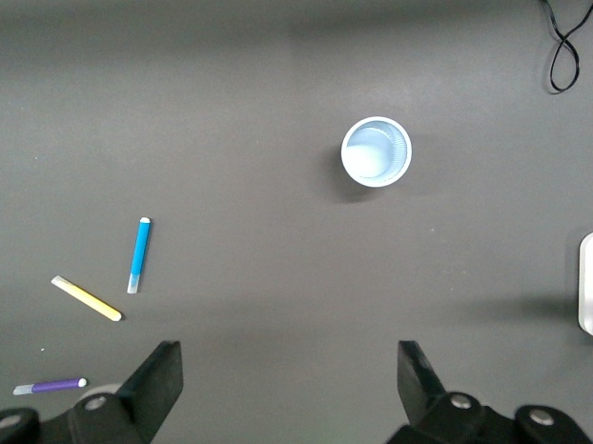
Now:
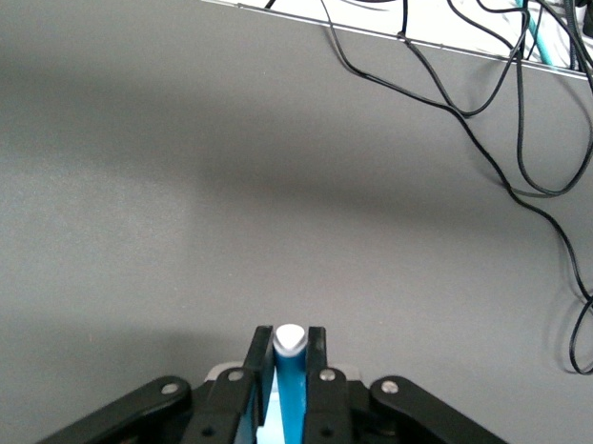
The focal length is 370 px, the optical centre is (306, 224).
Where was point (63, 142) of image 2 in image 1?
[204, 36]
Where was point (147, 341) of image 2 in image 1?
[287, 136]
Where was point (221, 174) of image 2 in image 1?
[300, 27]
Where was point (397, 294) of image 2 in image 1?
[426, 72]
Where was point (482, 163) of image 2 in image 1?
out of view
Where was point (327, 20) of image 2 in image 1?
out of view
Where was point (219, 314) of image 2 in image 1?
[322, 111]
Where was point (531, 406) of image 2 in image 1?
[527, 120]
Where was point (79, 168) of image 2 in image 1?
[219, 48]
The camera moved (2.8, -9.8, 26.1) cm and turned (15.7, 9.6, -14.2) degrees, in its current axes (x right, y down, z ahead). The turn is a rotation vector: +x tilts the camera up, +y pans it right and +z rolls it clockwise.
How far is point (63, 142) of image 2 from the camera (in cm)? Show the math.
Same point in image 1: (204, 36)
Lens distortion: small
Without the rotation = (204, 36) rotated by (-15.7, -9.6, 14.2) degrees = (184, 119)
Disparity in x = 184 - 63 = 121 px
Pixels from centre = 184 - 306 = -122 px
Depth = (focal length × move right - pixels from centre × move ahead) / disparity = (370 × 2.8 - (-122) × 26.1) / 121 = (1036 - (-3184.2)) / 121 = 4220.2 / 121 = 34.9 cm
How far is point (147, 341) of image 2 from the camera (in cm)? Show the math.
Same point in image 1: (287, 136)
Lens distortion: small
Without the rotation = (287, 136) rotated by (-15.7, -9.6, 14.2) degrees = (235, 228)
Disparity in y = 228 - 341 = -113 px
Pixels from centre = 228 - 224 = 4 px
Depth = (focal length × move down - pixels from centre × move ahead) / disparity = (370 × (-9.8) - 4 × 26.1) / (-113) = (-3626 - 104.4) / (-113) = -3730.4 / (-113) = 33.0 cm
